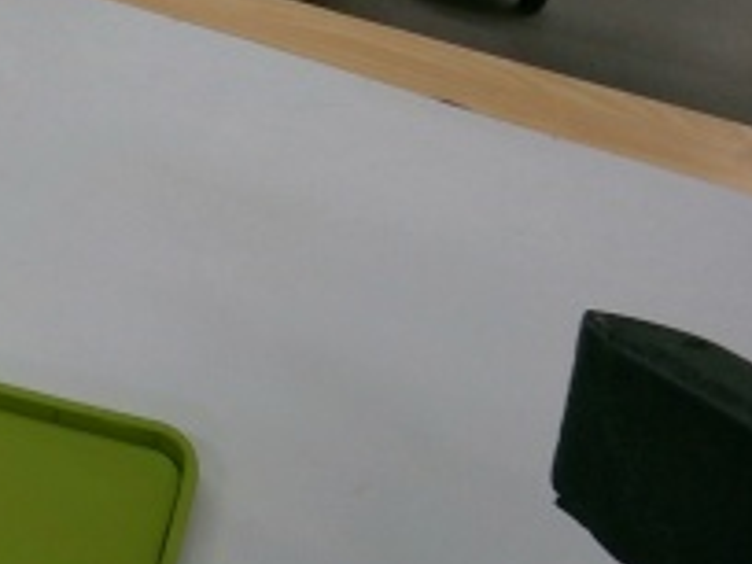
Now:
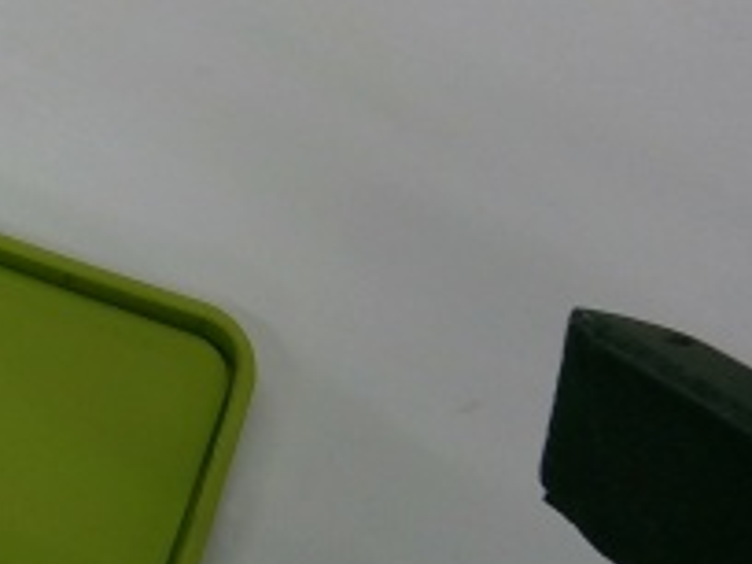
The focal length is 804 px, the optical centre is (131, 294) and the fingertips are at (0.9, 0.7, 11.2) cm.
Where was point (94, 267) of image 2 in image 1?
[74, 402]
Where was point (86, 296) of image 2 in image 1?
[69, 427]
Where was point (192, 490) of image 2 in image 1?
[159, 551]
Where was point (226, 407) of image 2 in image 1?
[178, 496]
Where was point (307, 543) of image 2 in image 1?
out of view
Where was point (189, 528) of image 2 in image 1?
out of view
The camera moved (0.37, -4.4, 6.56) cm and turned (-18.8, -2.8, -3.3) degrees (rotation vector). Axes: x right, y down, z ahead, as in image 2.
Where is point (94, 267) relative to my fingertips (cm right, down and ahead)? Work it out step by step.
In image 1: (74, 402)
Lens distortion: small
Corrected for the turn = (74, 402) rotated by (18.8, 2.8, 3.3) degrees = (115, 133)
Disparity in y = 133 - 267 = -134 px
Pixels from centre = 133 - 294 = -161 px
Depth = (focal length * move down - pixels from centre * move ahead) / disparity = (804 * (-4.4) - (-161) * 6.56) / (-134) = (-3537.6 - (-1056.16)) / (-134) = -2481.44 / (-134) = 18.5 cm
Right of the camera = (x - centre x) * depth / focal length = (94 - 131) * 18.5 / 804 = -0.9 cm
Down from the camera = (y - centre y) * depth / focal length = (267 - 294) * 18.5 / 804 = -0.6 cm
From the fingertips = (right, down, depth) - fingertips = (-0.9, -0.6, 18.5) - (0.9, 0.7, 11.2) = (-1.8, -1.3, 7.3) cm
Between the fingers? no
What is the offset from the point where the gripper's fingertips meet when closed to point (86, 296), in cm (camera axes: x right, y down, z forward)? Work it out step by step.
In image 1: (69, 427)
Lens distortion: small
Corrected for the turn = (69, 427) rotated by (18.8, 2.8, 3.3) degrees = (109, 158)
Disparity in y = 158 - 296 = -138 px
Pixels from centre = 158 - 294 = -136 px
Depth = (focal length * move down - pixels from centre * move ahead) / disparity = (804 * (-4.4) - (-136) * 6.56) / (-138) = (-3537.6 - (-892.16)) / (-138) = -2645.44 / (-138) = 19.2 cm
Right of the camera = (x - centre x) * depth / focal length = (86 - 131) * 19.2 / 804 = -1.1 cm
Down from the camera = (y - centre y) * depth / focal length = (296 - 294) * 19.2 / 804 = 0.0 cm
From the fingertips = (right, down, depth) - fingertips = (-1.1, 0.0, 19.2) - (0.9, 0.7, 11.2) = (-2.0, -0.7, 8.0) cm
Between the fingers? no
